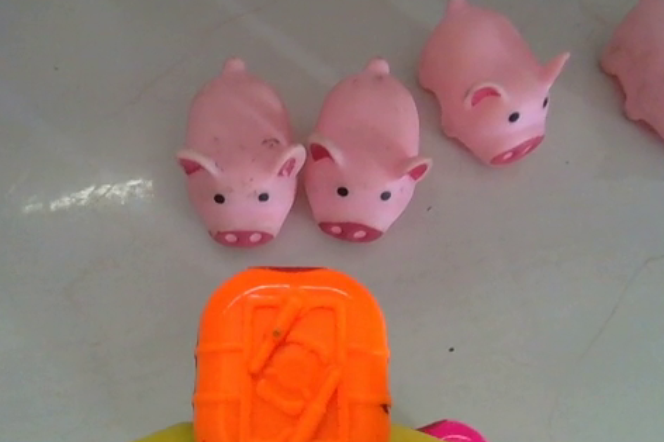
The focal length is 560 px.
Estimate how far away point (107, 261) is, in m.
0.158
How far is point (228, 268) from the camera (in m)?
0.158
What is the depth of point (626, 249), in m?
0.163
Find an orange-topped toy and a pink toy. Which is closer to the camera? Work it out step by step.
Orange-topped toy: pixel (293, 400), depth: about 6.7 cm
Pink toy: pixel (480, 69), depth: about 15.4 cm
Comparison: 6.7 < 15.4
Closer: orange-topped toy
